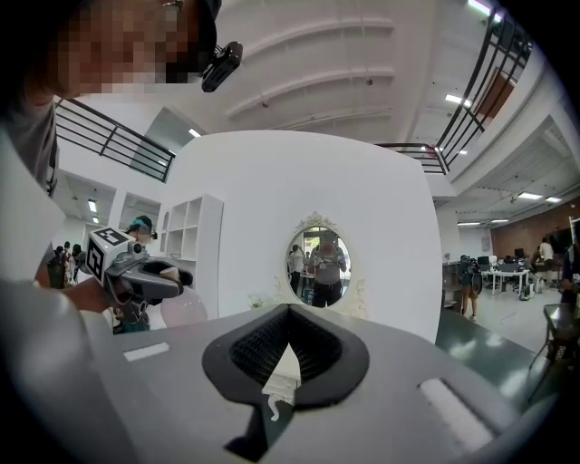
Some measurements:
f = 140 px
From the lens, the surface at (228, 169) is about 152.9 centimeters away.
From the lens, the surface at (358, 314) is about 77.9 centimeters away.
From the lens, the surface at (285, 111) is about 399.8 centimeters away.
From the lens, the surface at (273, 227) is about 113.9 centimeters away.
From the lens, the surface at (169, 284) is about 14.7 centimeters away.
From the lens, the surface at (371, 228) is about 88.8 centimeters away.
